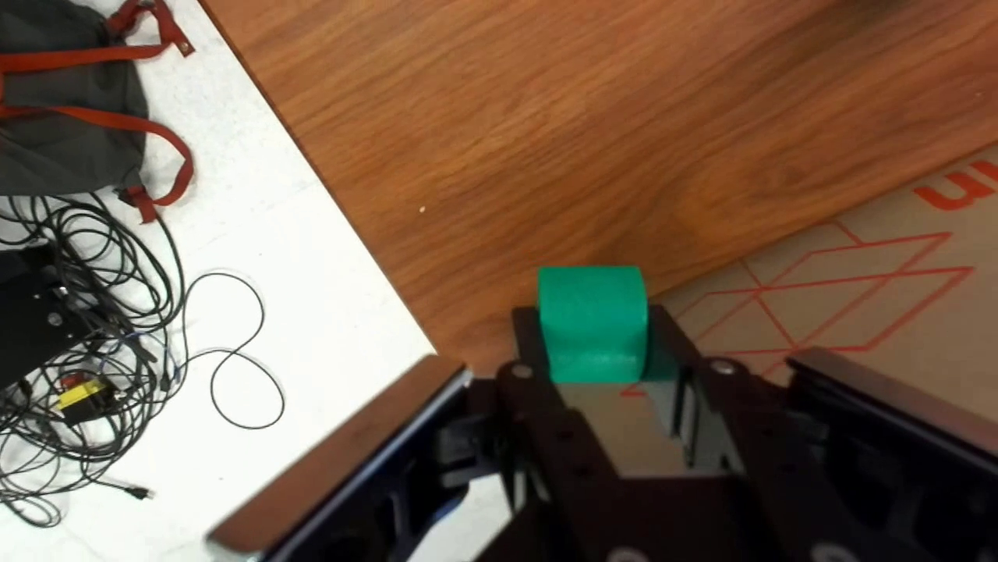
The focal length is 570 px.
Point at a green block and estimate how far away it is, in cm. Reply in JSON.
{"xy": [590, 297], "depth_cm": 15.9}
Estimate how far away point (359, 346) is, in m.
1.158
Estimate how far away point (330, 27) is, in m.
0.243
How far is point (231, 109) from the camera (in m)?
0.970
